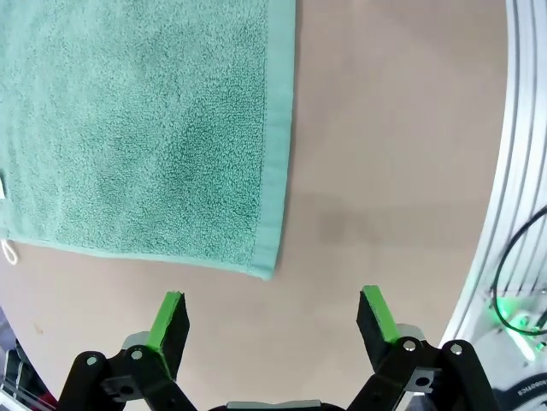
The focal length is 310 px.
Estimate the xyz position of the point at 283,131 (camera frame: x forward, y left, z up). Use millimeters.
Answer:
(188, -7, 49)

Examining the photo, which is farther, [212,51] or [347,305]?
[347,305]

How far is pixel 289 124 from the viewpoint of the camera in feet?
0.61

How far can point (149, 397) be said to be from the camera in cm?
7.4

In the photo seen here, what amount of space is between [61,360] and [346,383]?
0.40m

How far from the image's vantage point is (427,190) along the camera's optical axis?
18.7cm

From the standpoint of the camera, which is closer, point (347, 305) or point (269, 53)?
point (269, 53)

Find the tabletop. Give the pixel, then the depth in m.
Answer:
[402, 170], 0.186 m

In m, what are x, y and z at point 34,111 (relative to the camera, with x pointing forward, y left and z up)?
(0.206, 0.210, 0.088)

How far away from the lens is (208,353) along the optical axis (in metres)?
0.28

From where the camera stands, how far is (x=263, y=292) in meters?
0.24

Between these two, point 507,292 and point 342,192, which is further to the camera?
point 507,292

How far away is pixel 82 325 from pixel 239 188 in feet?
0.88

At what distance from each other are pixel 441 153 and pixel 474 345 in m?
0.38

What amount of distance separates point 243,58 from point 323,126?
0.213ft

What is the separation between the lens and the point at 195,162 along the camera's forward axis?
204mm

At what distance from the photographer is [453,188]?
184 millimetres

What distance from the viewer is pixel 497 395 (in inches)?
11.13
